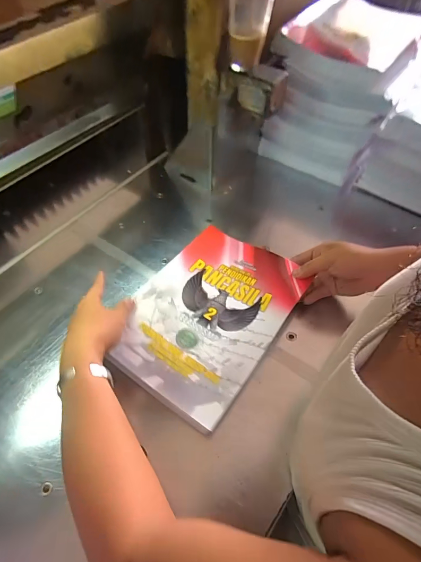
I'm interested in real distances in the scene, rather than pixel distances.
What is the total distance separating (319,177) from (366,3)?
348mm

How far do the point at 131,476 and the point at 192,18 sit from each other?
68.5 centimetres

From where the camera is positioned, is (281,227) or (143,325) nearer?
(143,325)

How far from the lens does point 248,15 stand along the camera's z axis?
1.991 ft

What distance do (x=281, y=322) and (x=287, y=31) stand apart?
536 millimetres

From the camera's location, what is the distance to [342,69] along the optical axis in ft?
2.15

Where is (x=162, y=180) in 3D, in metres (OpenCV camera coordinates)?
(-0.113, -0.218, 0.768)

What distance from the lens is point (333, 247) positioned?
1.657 feet

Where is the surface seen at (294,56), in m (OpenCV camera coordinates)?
(0.154, -0.412, 0.689)

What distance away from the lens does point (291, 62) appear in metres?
0.69

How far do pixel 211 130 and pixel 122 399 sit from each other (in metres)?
0.52

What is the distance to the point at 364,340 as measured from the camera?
0.815 ft

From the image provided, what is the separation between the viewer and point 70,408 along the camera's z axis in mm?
313

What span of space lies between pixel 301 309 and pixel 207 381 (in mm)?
212

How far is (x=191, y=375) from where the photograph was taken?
43.7 centimetres

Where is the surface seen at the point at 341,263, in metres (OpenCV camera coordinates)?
(0.192, -0.019, 0.494)

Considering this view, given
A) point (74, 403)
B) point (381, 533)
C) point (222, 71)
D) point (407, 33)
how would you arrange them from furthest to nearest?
point (407, 33) → point (222, 71) → point (74, 403) → point (381, 533)

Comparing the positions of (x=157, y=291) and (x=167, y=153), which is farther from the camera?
(x=167, y=153)

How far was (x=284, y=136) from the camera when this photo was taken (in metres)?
0.75

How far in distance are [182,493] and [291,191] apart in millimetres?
672

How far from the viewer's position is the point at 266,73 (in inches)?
24.97

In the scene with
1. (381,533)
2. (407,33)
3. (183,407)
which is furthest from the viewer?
(407,33)

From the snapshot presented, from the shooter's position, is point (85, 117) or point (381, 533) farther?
point (85, 117)
